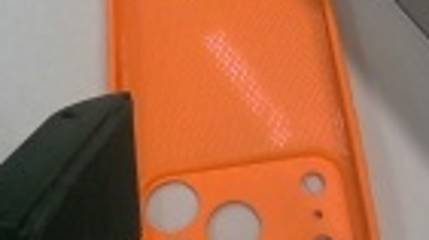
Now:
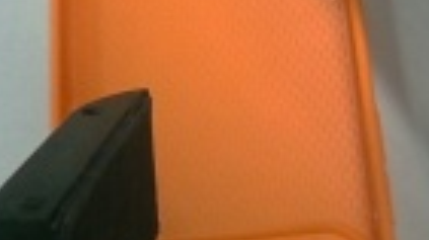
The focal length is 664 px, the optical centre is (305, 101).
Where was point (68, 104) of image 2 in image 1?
[119, 79]
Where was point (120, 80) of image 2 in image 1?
[153, 63]
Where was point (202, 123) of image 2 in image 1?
[217, 86]
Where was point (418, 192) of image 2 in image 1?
[376, 130]
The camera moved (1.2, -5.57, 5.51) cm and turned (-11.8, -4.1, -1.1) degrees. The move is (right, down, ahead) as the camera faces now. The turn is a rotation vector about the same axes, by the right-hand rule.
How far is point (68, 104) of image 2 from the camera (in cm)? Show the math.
Match in image 1: (119, 79)
Lens distortion: small
Corrected for the turn = (119, 79) rotated by (11.8, 4.1, 1.1) degrees = (167, -62)
Parallax in y = -62 − 104 = -166 px
Pixels from centre = -62 − 101 = -163 px
Depth = (focal length × move down − pixels from centre × move ahead) / parallax = (664 × (-5.57) − (-163) × 5.51) / (-166) = (-3698.48 − (-898.13)) / (-166) = -2800.35 / (-166) = 16.9 cm
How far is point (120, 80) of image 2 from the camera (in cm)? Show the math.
Match in image 1: (153, 63)
Lens distortion: small
Corrected for the turn = (153, 63) rotated by (11.8, 4.1, 1.1) degrees = (200, -79)
Parallax in y = -79 − 80 = -159 px
Pixels from centre = -79 − 101 = -180 px
Depth = (focal length × move down − pixels from centre × move ahead) / parallax = (664 × (-5.57) − (-180) × 5.51) / (-159) = (-3698.48 − (-991.8)) / (-159) = -2706.68 / (-159) = 17.0 cm
